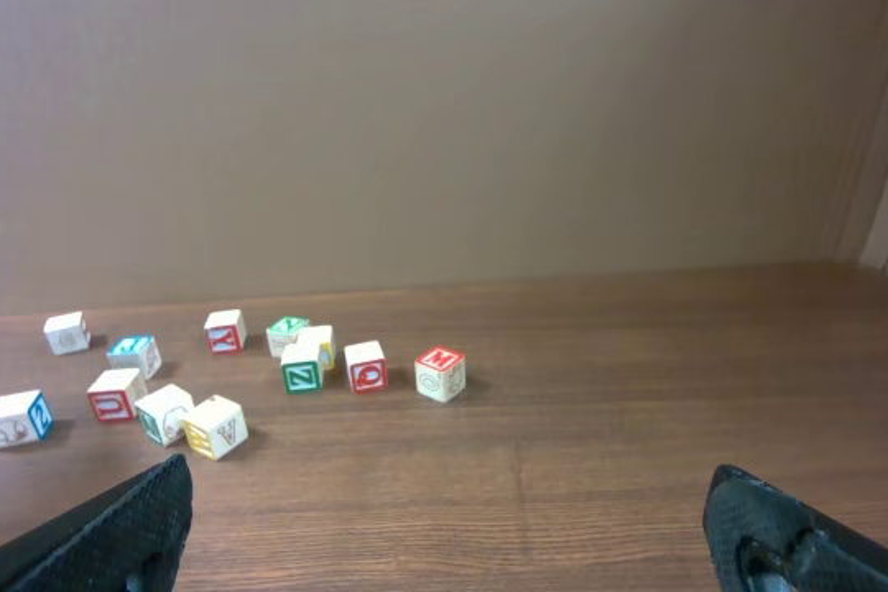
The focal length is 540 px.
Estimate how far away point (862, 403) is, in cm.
39.5
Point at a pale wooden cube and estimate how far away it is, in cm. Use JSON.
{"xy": [17, 418], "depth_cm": 39.2}
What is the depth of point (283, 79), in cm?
53.4
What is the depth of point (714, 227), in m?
0.622
